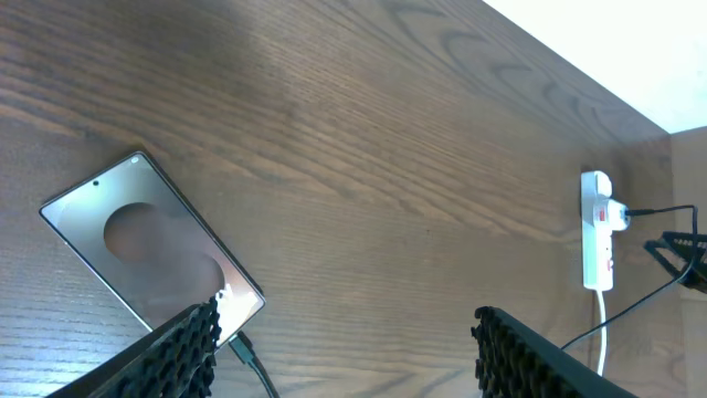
**Can you tell me the distance from the gripper's fingers to the phone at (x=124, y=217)? Answer in centimetres. Round it. Say it as you would aloud.**
Twenty-five centimetres

